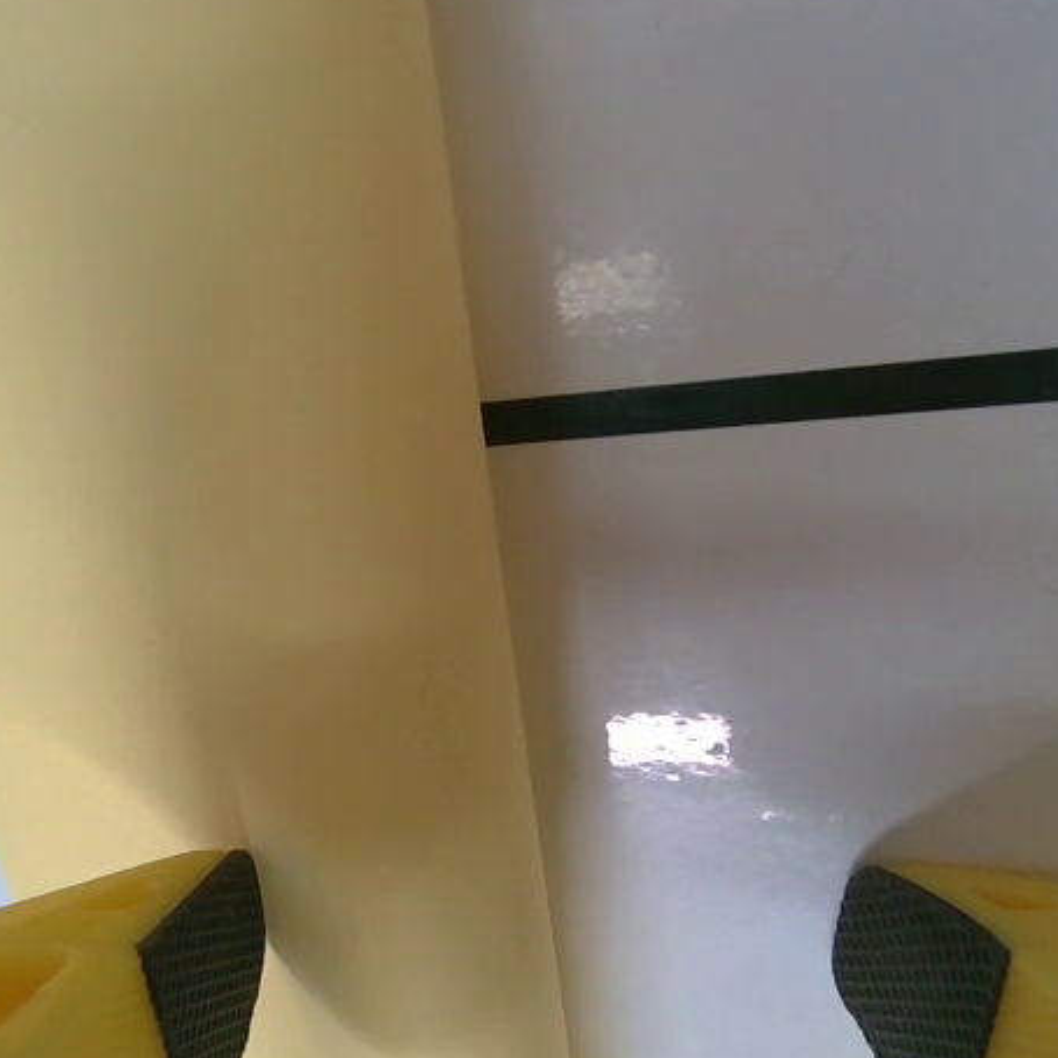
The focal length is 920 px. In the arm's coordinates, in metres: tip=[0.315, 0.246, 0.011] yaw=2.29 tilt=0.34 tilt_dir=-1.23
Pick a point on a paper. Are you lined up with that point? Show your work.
Paper: pixel (152, 450)
Spot straight below the gripper: (575, 874)
Error right in the picture ≈ -0.039 m
Error up in the picture ≈ 0.045 m
Picture right, in the arm's axes = (cos(yaw), sin(yaw)) = (cos(2.29), sin(2.29)) = (-0.659, 0.752)
Picture up, in the arm's axes = (-sin(yaw), cos(yaw)) = (-0.752, -0.659)
Move = error right · picture right + error up · picture up = -0.039 · (-0.659, 0.752) + 0.045 · (-0.752, -0.659) = (-0.008, -0.059) m
Target = tip + move = (0.315, 0.246) + (-0.008, -0.059) = (0.307, 0.187) m
Distance to move = √((-0.008)² + (-0.059)²) = 0.060 m
Lined up (within 0.02 m)? 0.060 ≥ 0.02, so no
